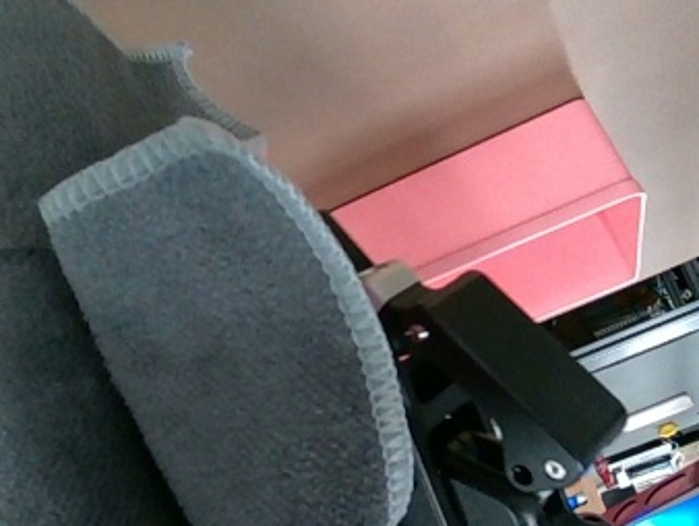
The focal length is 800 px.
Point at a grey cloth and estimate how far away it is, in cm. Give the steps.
Pixel: (236, 328)
Edge pixels: (144, 433), (370, 309)
Span in the image = sqrt((370 - 144)^2 + (433 - 309)^2) = 258 px
Real span: about 5.5 cm
Distance from the camera = focal length * real span / span in the image = 800 * 5.5 / 258 = 17.1 cm
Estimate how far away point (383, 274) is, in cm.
26.7
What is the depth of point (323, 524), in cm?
15.9
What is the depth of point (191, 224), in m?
0.164
